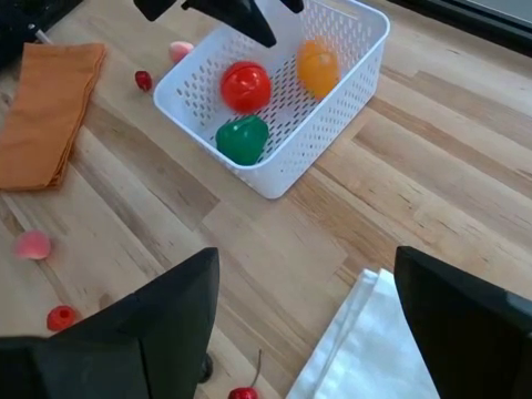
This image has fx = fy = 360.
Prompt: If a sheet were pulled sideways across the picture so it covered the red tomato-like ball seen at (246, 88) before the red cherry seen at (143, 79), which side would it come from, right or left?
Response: Right.

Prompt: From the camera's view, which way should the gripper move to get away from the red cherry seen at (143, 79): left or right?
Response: Right.

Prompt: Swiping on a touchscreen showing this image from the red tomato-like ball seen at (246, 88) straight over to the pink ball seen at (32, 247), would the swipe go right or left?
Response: Left.

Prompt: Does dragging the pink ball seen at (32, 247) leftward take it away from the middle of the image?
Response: Yes.

